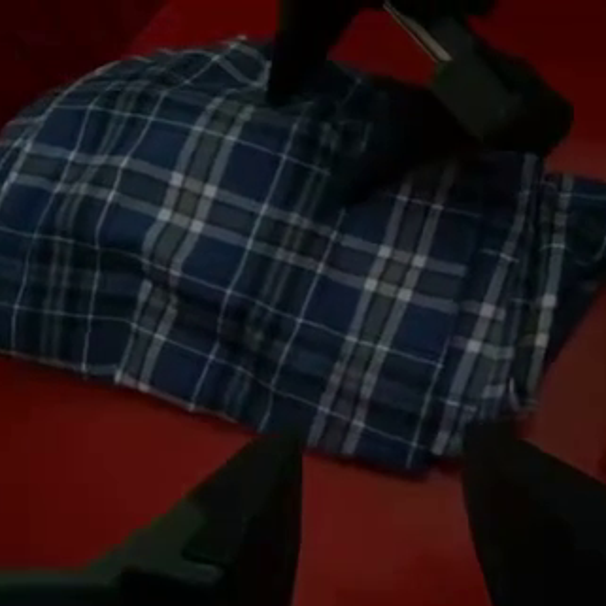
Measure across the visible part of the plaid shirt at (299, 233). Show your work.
Actual size ≈ 13.3 cm
Opposite edges: (243, 421), (349, 71)
Size in the image = √((349 − 243)² + (421 − 71)²) = 366 px
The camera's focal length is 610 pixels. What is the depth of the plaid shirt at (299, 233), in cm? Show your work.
Depth = focal length × actual size / size in the image = 610 × 13.3 / 366 = 22.2 cm
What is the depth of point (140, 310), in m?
0.22
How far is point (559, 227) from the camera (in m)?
0.21
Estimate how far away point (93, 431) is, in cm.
24.9
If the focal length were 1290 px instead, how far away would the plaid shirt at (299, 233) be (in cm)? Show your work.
Depth = focal length × actual size / size in the image = 1290 × 13.3 / 366 = 46.9 cm
